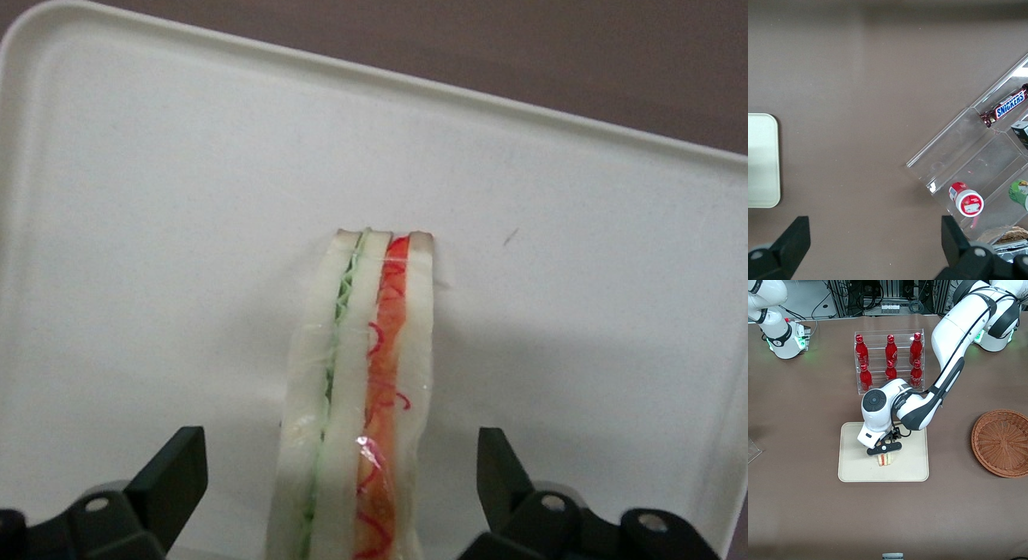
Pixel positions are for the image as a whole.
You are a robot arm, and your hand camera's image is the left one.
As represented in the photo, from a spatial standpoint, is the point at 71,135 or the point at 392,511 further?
the point at 71,135

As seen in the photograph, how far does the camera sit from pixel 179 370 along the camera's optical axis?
22.8cm

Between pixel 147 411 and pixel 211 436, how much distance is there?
34 mm

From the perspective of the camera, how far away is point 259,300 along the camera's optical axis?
22.6 cm

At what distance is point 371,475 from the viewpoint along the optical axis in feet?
0.443

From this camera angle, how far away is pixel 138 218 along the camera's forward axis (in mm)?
223

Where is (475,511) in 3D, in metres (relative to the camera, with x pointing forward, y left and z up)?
(0.232, -0.051, -0.117)

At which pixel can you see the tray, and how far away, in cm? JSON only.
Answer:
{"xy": [175, 232], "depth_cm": 22.4}

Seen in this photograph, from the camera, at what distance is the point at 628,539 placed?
93 mm

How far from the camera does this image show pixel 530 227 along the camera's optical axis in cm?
22.2

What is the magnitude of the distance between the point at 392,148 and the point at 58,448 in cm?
22.0

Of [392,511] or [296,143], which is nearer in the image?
[392,511]

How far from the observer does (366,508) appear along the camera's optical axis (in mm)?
134

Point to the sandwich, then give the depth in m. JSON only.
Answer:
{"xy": [359, 400], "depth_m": 0.143}

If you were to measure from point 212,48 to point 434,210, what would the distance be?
0.128 meters

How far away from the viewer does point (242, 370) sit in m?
0.228

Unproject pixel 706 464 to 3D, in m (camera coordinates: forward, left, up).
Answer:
(0.229, -0.167, -0.093)

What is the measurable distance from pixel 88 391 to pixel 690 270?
0.983 feet
